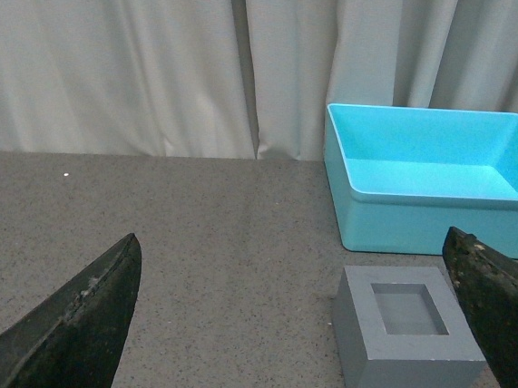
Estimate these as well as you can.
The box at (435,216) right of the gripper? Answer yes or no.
Yes.
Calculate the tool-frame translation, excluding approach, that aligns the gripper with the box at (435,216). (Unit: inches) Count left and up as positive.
-7.9, -7.1
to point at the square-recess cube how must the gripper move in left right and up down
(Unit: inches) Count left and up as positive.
-4.8, -7.8
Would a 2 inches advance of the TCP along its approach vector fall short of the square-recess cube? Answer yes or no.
Yes.
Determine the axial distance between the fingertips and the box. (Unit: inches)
10.1
